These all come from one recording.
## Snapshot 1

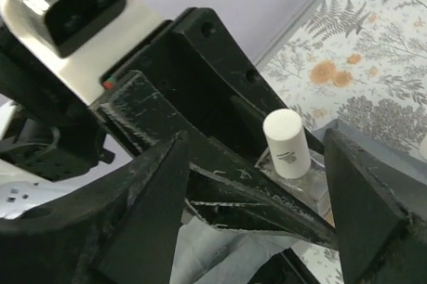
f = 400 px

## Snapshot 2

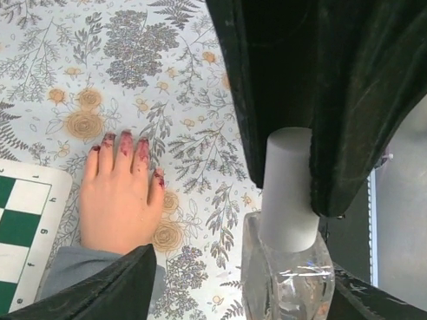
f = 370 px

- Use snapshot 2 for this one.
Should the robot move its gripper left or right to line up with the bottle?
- right
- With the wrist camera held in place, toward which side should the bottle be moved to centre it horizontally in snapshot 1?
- left
